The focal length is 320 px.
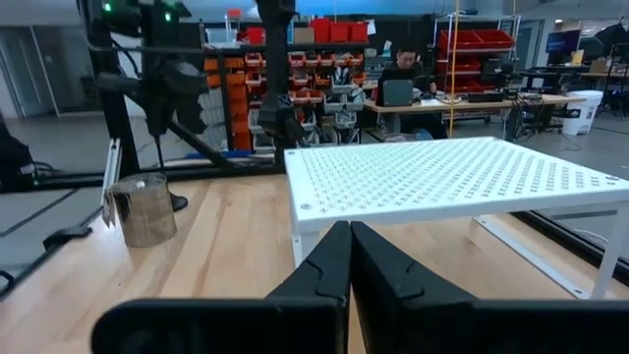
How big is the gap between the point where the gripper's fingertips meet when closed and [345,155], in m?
0.306

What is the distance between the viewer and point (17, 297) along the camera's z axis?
37.6 cm

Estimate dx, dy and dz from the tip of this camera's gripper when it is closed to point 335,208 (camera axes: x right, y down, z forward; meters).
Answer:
(0.005, 0.006, 0.149)

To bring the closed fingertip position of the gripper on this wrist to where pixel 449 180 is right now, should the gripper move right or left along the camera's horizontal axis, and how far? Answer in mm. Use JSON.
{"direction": "right", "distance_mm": 120}

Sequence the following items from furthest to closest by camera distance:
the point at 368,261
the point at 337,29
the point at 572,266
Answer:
1. the point at 337,29
2. the point at 572,266
3. the point at 368,261

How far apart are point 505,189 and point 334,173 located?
16.4 centimetres

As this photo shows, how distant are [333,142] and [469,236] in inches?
79.92

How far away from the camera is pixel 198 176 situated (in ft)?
2.468

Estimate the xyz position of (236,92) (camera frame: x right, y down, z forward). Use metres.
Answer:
(-0.646, -0.691, 2.548)

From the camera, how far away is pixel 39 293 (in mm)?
382

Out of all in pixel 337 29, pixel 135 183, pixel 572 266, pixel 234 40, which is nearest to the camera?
pixel 572 266

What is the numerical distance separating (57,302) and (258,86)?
2.148 meters

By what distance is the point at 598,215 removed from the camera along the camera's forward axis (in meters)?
2.259

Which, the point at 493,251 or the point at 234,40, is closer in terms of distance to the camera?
the point at 493,251

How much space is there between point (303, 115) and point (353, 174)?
2.110m

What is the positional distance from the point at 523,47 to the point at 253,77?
443.7cm

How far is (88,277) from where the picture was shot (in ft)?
1.342

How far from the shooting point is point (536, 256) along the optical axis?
0.424 meters

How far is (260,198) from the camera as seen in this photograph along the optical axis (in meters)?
0.645

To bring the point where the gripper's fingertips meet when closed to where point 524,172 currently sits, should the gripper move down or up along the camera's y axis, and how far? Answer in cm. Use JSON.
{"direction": "up", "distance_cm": 2.5}

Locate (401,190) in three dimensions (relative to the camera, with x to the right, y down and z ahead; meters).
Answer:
(0.078, 0.010, 0.294)

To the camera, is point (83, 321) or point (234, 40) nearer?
point (83, 321)

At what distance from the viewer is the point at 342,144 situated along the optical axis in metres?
2.494

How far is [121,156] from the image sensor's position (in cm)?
70.0

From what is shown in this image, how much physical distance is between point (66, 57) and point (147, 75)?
5.579 m

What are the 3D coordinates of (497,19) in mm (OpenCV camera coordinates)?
(2690, -2379, 4686)
